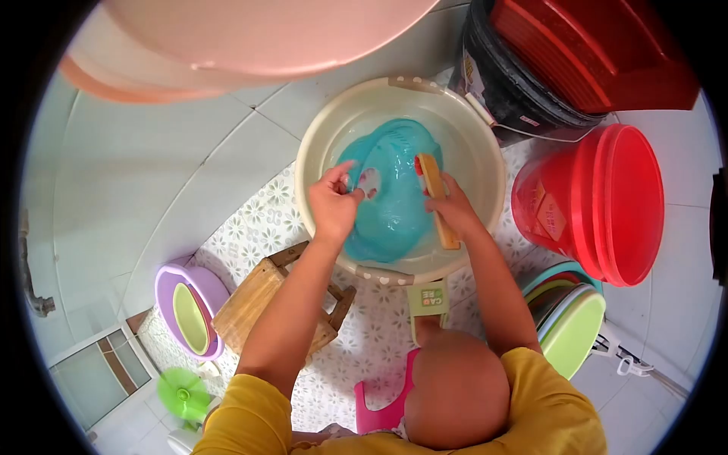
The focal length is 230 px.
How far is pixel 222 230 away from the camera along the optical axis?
0.66 m

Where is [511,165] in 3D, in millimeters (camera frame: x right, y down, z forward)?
(396, -181, 578)

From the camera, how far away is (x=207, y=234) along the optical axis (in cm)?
65.3

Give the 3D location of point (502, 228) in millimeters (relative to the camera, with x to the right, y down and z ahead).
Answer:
(367, 2, 605)

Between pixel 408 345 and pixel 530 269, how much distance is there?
0.46 meters

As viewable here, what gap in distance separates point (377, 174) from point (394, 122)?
0.20 metres

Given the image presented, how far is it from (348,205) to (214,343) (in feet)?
2.17

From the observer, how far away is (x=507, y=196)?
23.55 inches

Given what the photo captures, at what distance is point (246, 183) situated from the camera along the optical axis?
2.074 ft

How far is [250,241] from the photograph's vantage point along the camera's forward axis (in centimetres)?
65.4

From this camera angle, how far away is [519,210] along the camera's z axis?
21.56 inches

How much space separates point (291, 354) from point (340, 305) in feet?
0.86

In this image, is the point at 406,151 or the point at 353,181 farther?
the point at 406,151

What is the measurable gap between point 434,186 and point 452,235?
0.10 meters

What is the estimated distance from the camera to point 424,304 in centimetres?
55.0

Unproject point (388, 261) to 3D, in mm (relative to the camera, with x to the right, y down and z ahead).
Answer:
(26, 68, 468)

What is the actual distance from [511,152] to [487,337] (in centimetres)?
52.3

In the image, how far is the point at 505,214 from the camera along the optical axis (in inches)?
23.66

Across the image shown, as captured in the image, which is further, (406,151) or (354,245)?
(406,151)

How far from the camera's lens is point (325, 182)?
0.31 meters
